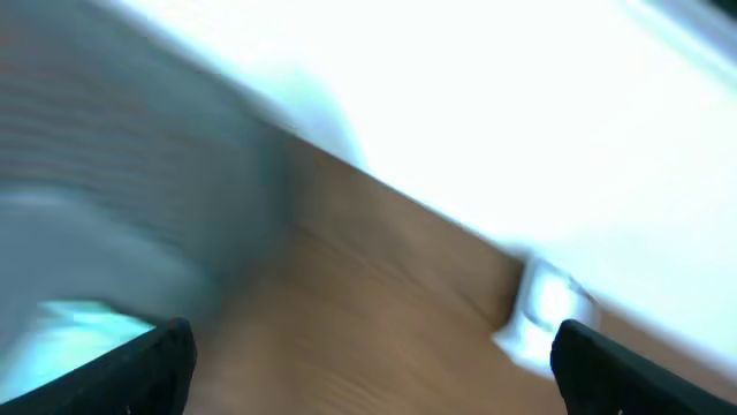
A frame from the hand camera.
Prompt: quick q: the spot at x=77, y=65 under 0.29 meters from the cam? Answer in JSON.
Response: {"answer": false}

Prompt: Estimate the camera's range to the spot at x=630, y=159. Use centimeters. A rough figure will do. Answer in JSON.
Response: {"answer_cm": 41}

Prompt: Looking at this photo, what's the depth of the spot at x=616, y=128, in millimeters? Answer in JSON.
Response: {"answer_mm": 386}

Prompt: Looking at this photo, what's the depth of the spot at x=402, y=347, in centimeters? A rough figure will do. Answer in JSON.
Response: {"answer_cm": 48}

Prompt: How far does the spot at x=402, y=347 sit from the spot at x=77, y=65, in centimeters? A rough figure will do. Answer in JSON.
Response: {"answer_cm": 55}

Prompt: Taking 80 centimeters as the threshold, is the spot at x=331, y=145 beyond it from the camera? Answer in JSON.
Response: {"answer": false}

